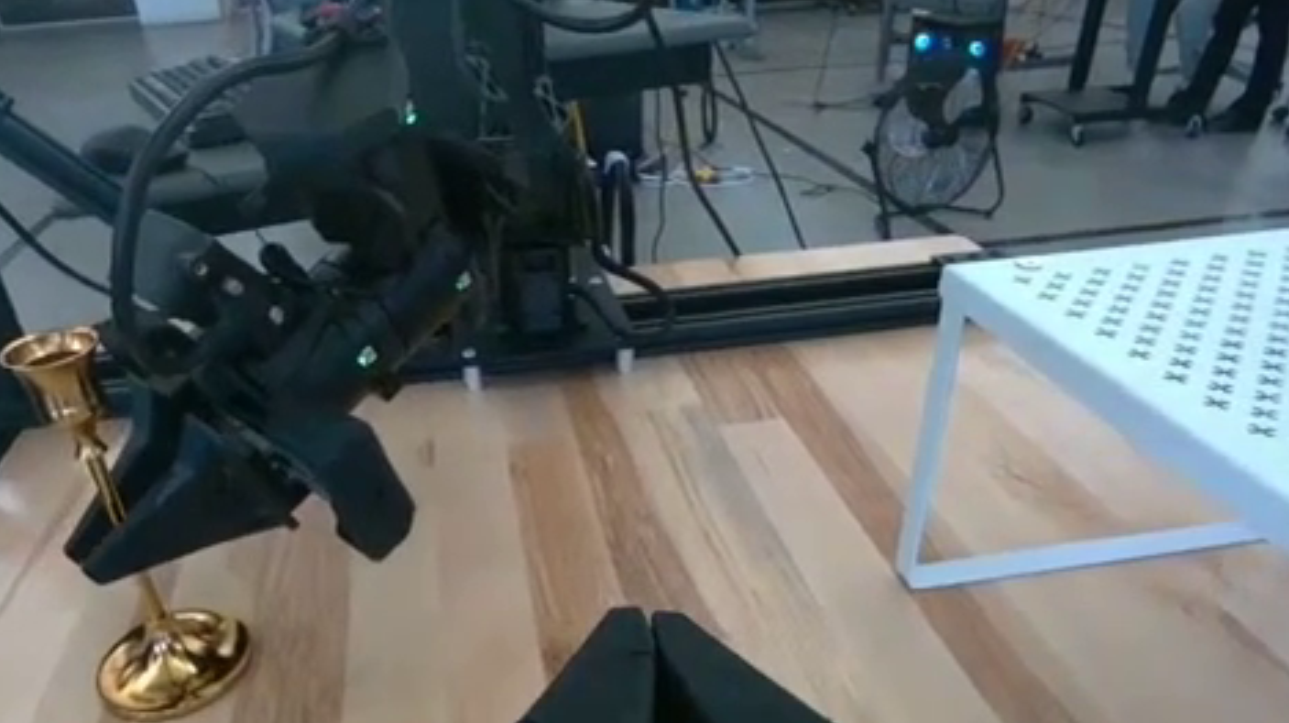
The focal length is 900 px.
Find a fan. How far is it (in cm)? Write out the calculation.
Location: (933, 147)
Opposite edges: (875, 126), (996, 126)
Span in the image = 996 - 875 = 121 px
Physical span: about 48.0 cm
Depth = focal length * physical span / span in the image = 900 * 48.0 / 121 = 357.0 cm
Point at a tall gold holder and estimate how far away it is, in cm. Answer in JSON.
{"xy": [174, 663], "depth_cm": 38.3}
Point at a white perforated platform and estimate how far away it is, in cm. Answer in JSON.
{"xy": [1243, 347], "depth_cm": 27.3}
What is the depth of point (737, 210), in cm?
335.9
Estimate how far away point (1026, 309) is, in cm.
30.5
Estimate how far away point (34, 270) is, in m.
0.588
